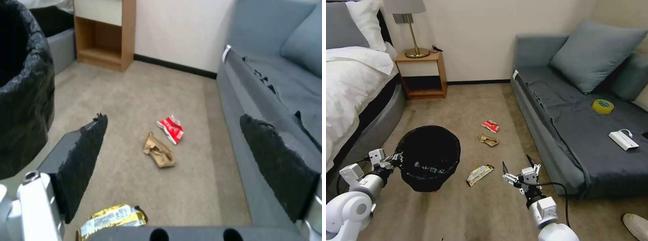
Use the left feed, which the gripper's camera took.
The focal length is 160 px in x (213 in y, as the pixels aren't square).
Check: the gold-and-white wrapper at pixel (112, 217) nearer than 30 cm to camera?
No

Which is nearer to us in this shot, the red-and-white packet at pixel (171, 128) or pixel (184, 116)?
red-and-white packet at pixel (171, 128)

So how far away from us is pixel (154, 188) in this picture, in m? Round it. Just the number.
0.63

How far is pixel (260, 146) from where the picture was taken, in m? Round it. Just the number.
0.10

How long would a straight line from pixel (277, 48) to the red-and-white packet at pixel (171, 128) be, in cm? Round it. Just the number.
102

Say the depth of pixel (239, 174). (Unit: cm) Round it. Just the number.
75

